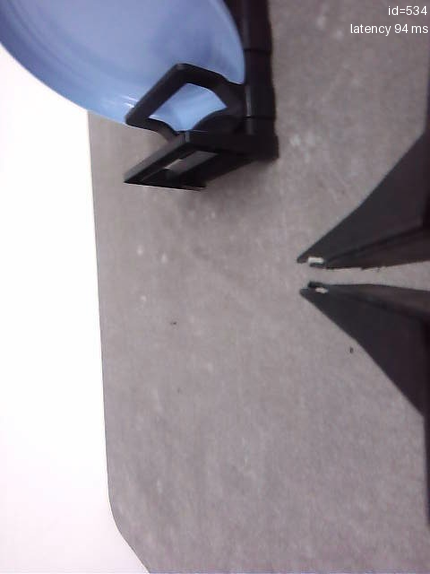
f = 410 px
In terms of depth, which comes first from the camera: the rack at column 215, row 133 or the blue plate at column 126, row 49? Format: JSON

{"estimate": "rack"}

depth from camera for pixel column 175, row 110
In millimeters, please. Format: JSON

{"estimate_mm": 374}

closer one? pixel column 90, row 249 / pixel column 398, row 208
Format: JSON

{"estimate": "pixel column 398, row 208"}

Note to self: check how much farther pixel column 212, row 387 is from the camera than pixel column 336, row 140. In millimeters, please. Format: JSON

{"estimate_mm": 143}

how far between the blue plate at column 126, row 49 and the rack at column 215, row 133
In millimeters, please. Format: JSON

{"estimate_mm": 130}

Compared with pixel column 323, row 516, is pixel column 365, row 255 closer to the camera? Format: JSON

{"estimate": true}

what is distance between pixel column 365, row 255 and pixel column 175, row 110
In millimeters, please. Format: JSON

{"estimate_mm": 325}

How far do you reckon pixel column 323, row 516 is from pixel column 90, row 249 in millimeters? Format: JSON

{"estimate_mm": 556}

